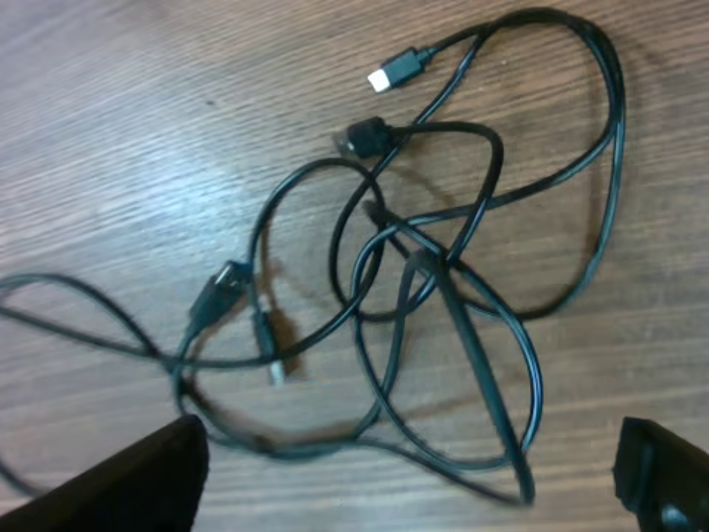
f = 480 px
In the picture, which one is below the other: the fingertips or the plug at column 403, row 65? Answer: the fingertips
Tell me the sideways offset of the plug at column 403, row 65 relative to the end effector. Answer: left 0.3 inches
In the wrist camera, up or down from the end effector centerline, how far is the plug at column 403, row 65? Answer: up 2.5 inches
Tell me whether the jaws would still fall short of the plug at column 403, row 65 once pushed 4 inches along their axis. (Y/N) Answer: Y
